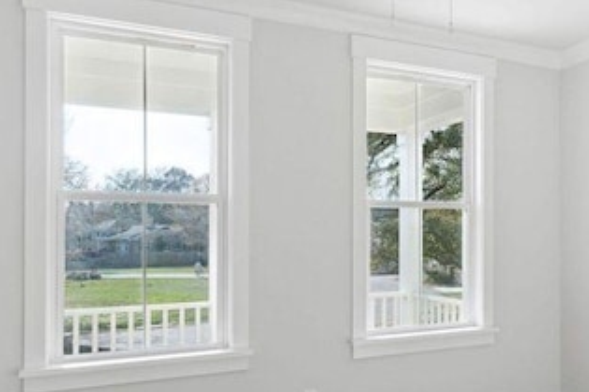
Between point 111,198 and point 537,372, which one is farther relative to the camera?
point 537,372

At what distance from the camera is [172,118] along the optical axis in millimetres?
3569

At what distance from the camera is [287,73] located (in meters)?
3.65

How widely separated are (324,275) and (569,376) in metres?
2.01

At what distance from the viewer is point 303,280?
3.61m

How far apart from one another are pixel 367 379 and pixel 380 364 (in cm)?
12

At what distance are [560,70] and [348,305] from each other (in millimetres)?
2332

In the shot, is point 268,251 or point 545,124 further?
point 545,124

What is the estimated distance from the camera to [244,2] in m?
3.57

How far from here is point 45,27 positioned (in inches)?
130

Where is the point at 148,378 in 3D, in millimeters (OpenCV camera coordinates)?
(-734, 953, 3316)

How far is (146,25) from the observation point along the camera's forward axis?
345 cm

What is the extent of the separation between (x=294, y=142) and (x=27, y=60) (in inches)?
52.7

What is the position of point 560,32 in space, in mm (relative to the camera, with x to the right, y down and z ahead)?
(1743, -1082, 3870)

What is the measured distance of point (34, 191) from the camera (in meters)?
3.23

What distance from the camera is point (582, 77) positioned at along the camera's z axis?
407cm

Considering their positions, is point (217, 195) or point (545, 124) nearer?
point (217, 195)

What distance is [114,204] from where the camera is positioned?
3454mm

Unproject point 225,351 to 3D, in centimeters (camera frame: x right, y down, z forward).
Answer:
(-36, 86, 343)

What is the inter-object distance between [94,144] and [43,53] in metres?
0.48

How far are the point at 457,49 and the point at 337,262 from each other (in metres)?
1.63
